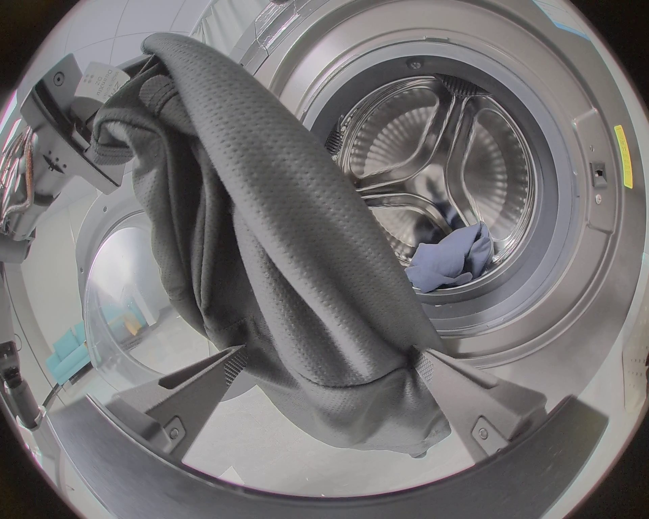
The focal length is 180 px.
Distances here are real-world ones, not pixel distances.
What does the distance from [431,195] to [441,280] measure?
9.39 inches

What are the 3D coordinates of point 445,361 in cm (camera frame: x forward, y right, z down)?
(6.9, 6.0, 5.1)

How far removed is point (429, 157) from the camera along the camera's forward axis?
1.056 ft

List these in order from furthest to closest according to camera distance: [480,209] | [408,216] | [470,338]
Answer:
[408,216]
[480,209]
[470,338]

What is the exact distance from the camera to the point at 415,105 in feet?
0.95

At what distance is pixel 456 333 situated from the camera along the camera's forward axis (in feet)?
0.56

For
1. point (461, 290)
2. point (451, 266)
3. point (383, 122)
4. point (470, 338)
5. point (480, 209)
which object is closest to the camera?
point (470, 338)

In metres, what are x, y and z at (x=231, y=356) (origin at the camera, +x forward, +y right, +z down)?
(0.080, -0.050, 0.052)

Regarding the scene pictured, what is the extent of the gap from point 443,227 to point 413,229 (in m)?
0.10

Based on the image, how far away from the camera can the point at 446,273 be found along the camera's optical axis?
24.8 centimetres

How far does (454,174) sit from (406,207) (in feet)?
0.47

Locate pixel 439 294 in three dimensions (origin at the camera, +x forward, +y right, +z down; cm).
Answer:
(22.6, 16.8, 5.3)

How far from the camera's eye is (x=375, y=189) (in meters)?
0.45

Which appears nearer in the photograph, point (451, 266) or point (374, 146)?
point (451, 266)

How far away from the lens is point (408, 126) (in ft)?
1.07

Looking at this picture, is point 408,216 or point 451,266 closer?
point 451,266

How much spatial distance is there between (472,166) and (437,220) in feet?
0.48

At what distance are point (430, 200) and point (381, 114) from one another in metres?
0.24

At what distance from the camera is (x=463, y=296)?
7.75 inches

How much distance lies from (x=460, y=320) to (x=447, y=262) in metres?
0.12

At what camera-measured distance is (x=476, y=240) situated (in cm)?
27.3

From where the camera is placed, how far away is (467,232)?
0.29m

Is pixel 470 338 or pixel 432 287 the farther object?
pixel 432 287
